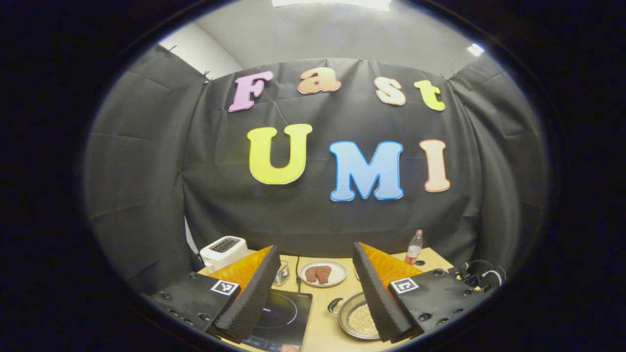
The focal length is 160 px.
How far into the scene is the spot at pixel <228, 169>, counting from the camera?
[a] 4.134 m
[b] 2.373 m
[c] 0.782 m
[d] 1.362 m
c

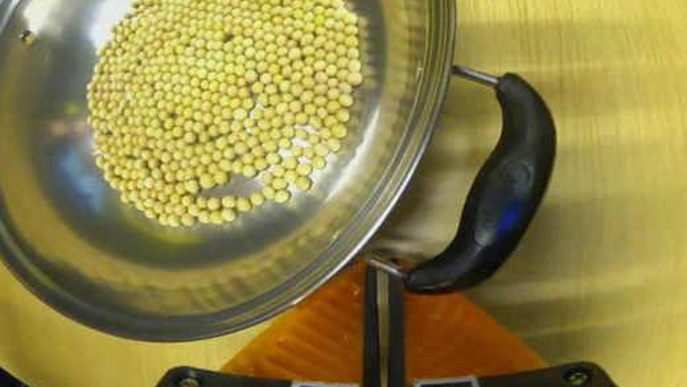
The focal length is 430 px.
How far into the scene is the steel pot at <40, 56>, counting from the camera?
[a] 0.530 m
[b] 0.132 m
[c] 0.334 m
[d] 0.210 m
d

